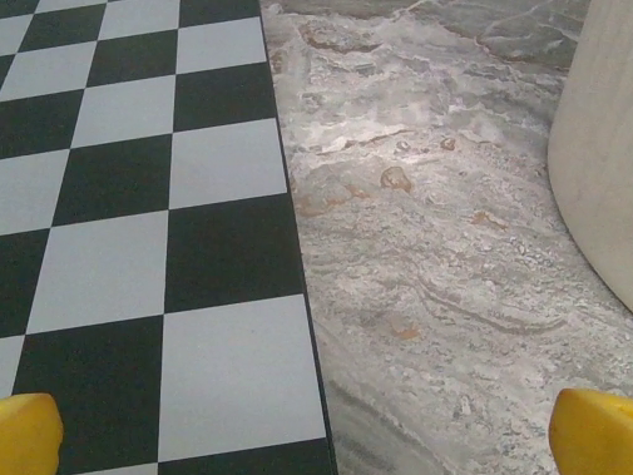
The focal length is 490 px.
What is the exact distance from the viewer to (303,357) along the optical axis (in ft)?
0.417

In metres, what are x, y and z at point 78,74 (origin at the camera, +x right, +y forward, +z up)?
(-0.107, 0.215, 0.073)

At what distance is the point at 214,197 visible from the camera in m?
0.164

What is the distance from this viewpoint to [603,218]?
177 millimetres

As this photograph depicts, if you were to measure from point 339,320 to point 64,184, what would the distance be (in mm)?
110

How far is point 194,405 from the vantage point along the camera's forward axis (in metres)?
0.120

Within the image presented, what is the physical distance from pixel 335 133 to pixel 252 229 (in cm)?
10.4

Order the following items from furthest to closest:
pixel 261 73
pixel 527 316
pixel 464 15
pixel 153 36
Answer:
1. pixel 464 15
2. pixel 153 36
3. pixel 261 73
4. pixel 527 316

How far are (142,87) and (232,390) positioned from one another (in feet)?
0.467

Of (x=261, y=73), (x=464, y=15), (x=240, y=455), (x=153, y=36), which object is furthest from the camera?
(x=464, y=15)

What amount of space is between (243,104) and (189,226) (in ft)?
0.207

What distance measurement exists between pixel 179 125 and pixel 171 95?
0.068ft

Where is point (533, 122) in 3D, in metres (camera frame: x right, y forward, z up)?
(0.104, 0.239, 0.055)

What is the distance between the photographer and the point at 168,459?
11.3cm

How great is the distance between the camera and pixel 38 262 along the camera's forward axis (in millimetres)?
151

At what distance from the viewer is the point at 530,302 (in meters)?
0.179

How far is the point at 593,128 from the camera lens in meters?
0.178

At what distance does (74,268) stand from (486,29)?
26.2 cm

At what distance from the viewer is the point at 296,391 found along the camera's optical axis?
12.2 centimetres

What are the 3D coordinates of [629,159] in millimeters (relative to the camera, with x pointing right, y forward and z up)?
(101, 162, 25)

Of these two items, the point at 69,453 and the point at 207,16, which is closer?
the point at 69,453

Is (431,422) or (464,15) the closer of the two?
(431,422)

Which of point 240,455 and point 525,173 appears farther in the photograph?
point 525,173
